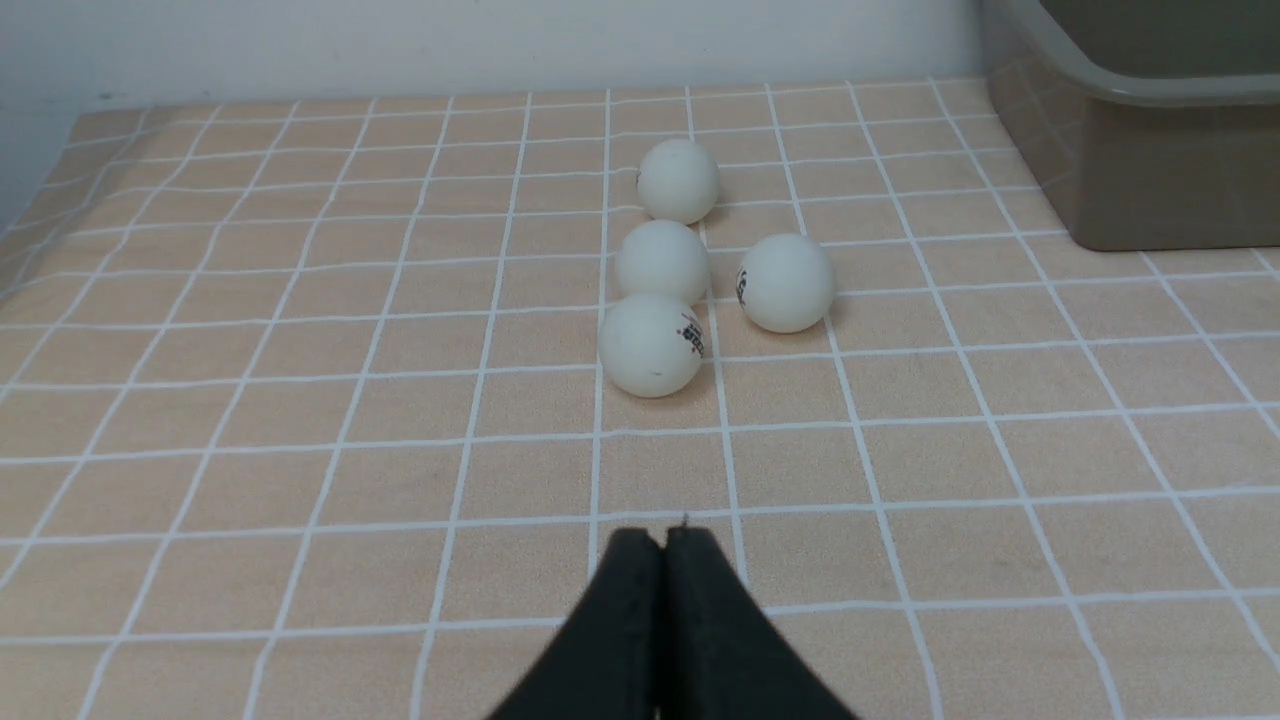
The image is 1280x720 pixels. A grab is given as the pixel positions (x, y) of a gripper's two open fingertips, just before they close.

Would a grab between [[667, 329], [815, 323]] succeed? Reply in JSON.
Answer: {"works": false, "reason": "finger_hits_object"}

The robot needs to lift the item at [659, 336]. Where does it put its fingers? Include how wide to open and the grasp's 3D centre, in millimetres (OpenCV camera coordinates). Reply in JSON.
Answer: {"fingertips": [[573, 377], [728, 369]], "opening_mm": 60, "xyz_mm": [2, 1, 344]}

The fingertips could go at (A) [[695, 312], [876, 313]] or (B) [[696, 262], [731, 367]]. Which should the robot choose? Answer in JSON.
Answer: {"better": "A", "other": "slips"}

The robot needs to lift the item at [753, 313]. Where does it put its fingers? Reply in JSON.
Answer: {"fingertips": [[723, 264], [842, 360]]}

